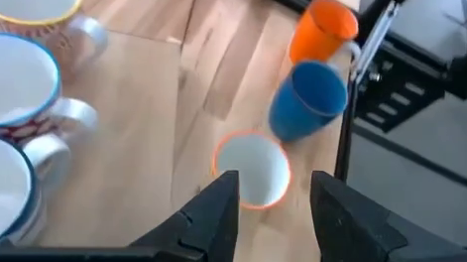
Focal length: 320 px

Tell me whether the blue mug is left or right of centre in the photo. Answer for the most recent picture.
right
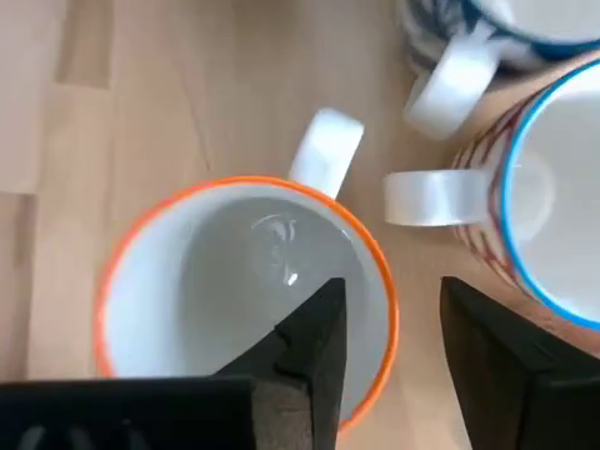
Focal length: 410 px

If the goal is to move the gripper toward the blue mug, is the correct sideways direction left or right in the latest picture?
right
